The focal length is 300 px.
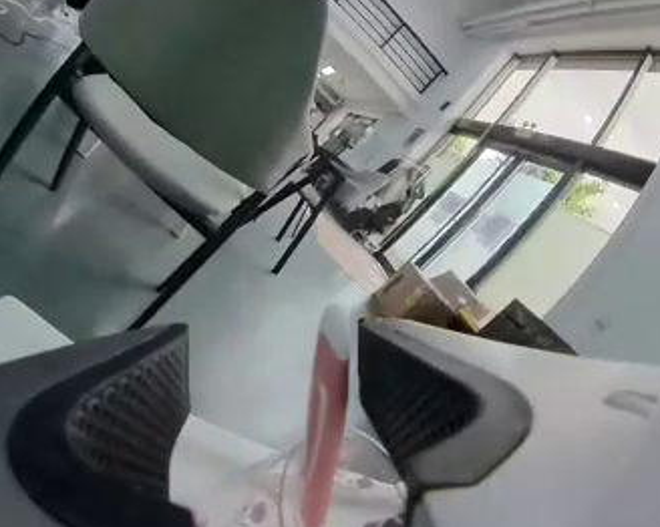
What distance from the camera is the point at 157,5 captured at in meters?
0.225

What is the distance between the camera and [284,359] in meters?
1.259

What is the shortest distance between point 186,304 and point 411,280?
6.855 feet

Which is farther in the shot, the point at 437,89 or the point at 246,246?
the point at 437,89

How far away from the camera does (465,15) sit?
15.289 feet

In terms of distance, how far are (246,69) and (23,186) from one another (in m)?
0.836

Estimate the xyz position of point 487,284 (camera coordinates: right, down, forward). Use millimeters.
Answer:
(1618, 267, 3110)

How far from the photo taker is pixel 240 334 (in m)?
1.142

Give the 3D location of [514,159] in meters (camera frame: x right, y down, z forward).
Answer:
(2.391, -1.188, 3.518)

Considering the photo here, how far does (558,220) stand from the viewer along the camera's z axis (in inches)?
110.08

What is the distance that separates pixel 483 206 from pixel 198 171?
3.805 meters

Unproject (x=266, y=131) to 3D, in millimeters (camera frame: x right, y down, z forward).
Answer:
(-79, -167, 356)

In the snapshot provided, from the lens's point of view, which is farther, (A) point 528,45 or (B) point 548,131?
(A) point 528,45

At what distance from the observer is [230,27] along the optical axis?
250 millimetres

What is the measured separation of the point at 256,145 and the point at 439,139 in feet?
17.471

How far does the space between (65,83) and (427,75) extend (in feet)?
21.464

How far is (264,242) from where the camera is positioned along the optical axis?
187.7 centimetres

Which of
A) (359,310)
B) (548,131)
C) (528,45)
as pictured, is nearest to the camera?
(359,310)

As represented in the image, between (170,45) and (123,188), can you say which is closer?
(170,45)

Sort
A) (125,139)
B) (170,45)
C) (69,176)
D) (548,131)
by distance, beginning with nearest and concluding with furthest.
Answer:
1. (170,45)
2. (125,139)
3. (69,176)
4. (548,131)

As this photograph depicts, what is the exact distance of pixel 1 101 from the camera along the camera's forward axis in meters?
0.615

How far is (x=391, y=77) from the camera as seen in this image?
5.106 metres

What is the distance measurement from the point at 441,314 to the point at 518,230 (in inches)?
52.23
